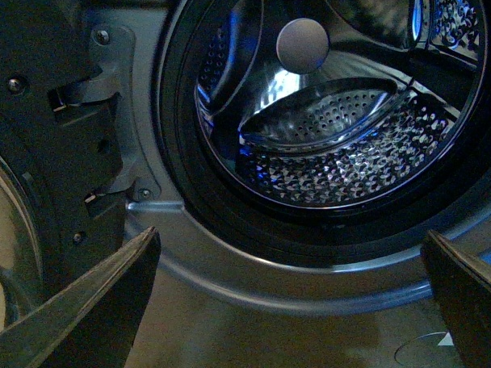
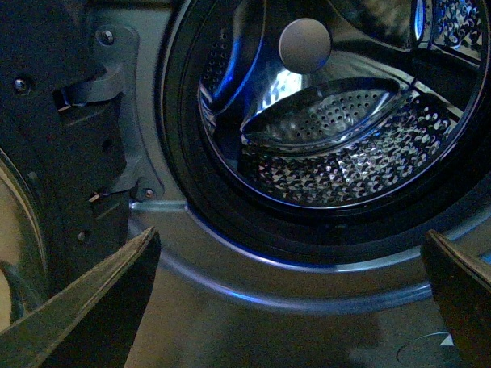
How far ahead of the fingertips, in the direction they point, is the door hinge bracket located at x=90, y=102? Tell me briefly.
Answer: Close to 15.5 cm.
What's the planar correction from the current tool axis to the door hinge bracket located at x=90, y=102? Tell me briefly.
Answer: 13.2 cm left and 0.1 cm up in the gripper's frame.
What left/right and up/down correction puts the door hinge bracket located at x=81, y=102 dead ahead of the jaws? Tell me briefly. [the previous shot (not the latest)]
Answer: Shift 13.6 cm left and 0.2 cm up.
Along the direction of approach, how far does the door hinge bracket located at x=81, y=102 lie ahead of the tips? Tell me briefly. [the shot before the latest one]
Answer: 15.2 cm or so.
